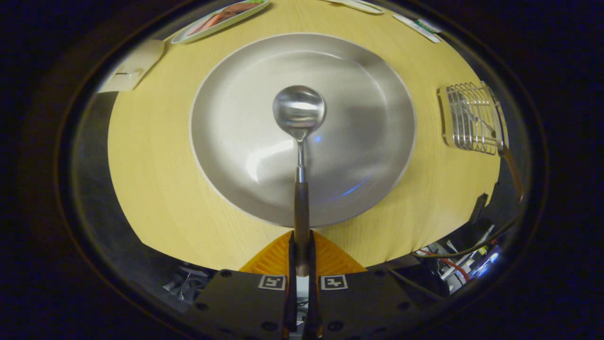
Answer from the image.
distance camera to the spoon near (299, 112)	121 millimetres
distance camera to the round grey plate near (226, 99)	115 millimetres
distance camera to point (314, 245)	108 millimetres
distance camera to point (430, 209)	165 millimetres
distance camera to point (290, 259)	92 millimetres
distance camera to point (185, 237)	175 millimetres
